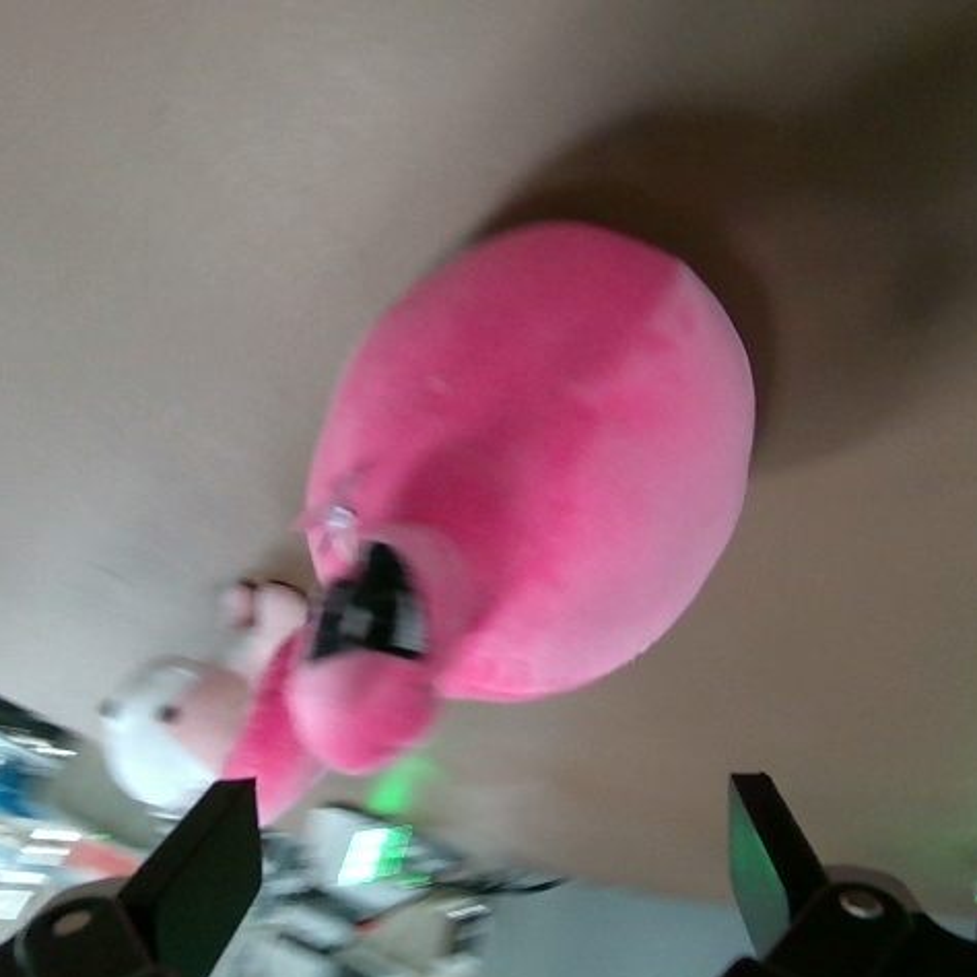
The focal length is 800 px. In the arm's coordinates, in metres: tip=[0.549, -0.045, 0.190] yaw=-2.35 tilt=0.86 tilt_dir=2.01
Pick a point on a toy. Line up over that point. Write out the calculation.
Toy: at (534, 464)
Where the gripper would land: (646, 426)
Error right in the image ≈ -0.024 m
Error up in the image ≈ 0.000 m
Image right, in the arm's axes = (cos(yaw), sin(yaw)) = (cos(-2.35), sin(-2.35)) = (-0.703, -0.711)
Image up, in the arm's axes = (-sin(yaw), cos(yaw)) = (0.711, -0.703)
Move = error right × image right + error up × image up = -0.024 × (-0.703, -0.711) + 0.000 × (0.711, -0.703) = (0.017, 0.017) m
New position = tip + move = (0.549, -0.045) + (0.017, 0.017) = (0.566, -0.028) m
Distance to move = √(0.017² + 0.017²) = 0.024 m
Lined up already (within 0.02 m)? 0.024 ≥ 0.02, so no
